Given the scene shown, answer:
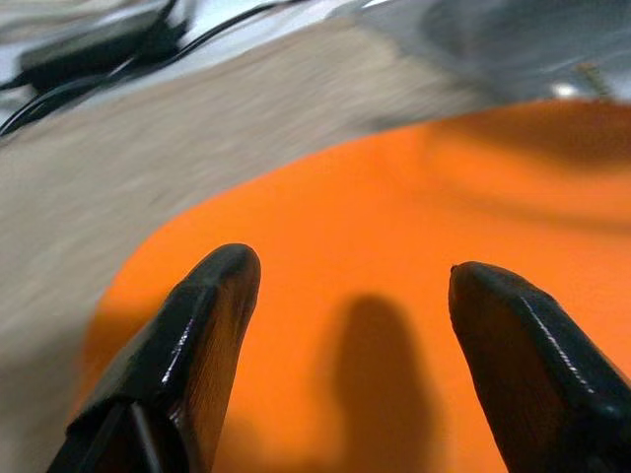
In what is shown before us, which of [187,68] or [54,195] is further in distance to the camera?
[187,68]

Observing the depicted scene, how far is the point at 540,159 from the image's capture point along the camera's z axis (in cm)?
17.2

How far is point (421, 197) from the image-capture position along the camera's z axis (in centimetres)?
17.4

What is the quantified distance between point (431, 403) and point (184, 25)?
0.392 m

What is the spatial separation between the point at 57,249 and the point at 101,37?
230 mm

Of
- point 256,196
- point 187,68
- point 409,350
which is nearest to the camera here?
point 409,350

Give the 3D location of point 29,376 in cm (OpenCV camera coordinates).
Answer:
(-11.1, 5.2, 15.0)

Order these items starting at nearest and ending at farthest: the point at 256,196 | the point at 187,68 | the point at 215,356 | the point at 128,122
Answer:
1. the point at 215,356
2. the point at 256,196
3. the point at 128,122
4. the point at 187,68

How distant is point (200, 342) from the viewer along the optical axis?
0.211ft

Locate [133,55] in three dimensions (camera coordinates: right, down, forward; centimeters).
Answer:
(-16.6, -16.0, 34.4)

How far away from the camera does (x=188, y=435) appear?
0.199 feet

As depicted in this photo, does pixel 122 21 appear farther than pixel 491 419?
Yes

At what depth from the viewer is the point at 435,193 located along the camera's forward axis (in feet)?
0.569

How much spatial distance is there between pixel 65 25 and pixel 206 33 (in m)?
0.125

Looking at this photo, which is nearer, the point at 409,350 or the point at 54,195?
the point at 409,350

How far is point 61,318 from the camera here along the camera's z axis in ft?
0.550

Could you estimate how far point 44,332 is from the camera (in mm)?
164

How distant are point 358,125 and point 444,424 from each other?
0.566ft

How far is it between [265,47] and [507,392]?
33.0 centimetres

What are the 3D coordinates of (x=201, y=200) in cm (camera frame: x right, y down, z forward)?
(-6.4, -2.0, 21.1)

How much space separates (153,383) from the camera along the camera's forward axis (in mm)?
57

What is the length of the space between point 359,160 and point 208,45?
0.817ft

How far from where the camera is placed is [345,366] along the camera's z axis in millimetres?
119
